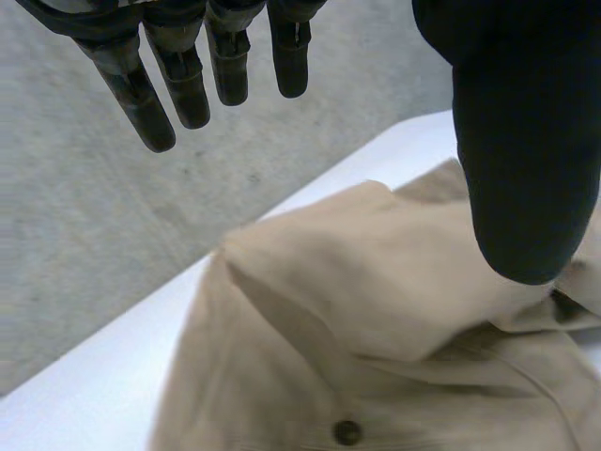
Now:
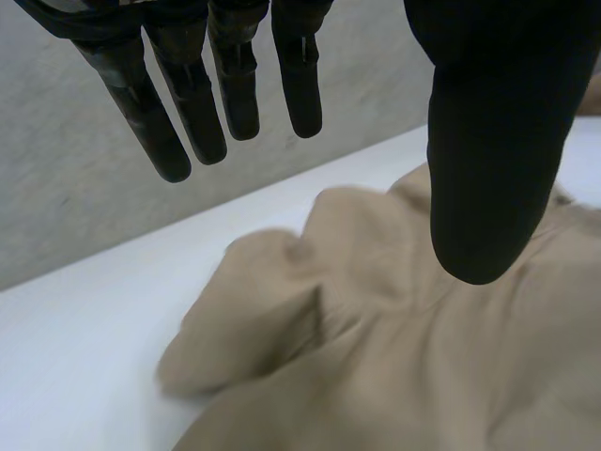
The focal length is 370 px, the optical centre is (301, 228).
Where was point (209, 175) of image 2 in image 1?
[180, 234]
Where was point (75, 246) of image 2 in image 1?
[55, 341]
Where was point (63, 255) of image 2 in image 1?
[44, 353]
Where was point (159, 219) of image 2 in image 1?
[137, 291]
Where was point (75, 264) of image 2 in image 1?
[59, 360]
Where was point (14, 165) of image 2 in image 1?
out of view
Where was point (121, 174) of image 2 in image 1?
[88, 256]
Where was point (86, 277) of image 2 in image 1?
[72, 374]
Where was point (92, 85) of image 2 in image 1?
[38, 175]
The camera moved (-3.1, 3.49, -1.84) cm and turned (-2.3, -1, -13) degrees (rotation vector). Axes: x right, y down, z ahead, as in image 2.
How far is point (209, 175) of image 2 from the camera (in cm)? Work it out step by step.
In image 1: (180, 234)
Lens distortion: small
Without the rotation = (180, 234) rotated by (2.3, 1, 13) degrees = (190, 193)
Disparity in x = 190 - 209 = -19 px
Pixels from centre = 190 - 301 = -111 px
Depth = (focal length · move right - pixels from centre · move ahead) / disparity = (370 · (-3.1) - (-111) · (-1.84)) / (-19) = (-1147 - 204.24) / (-19) = -1351.24 / (-19) = 71.1 cm
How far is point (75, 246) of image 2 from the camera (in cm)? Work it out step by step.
In image 1: (55, 341)
Lens distortion: small
Without the rotation = (55, 341) rotated by (2.3, 1, 13) degrees = (49, 268)
Disparity in x = 49 - 75 = -26 px
Pixels from centre = 49 - 301 = -252 px
Depth = (focal length · move right - pixels from centre · move ahead) / disparity = (370 · (-3.1) - (-252) · (-1.84)) / (-26) = (-1147 - 463.68) / (-26) = -1610.68 / (-26) = 61.9 cm
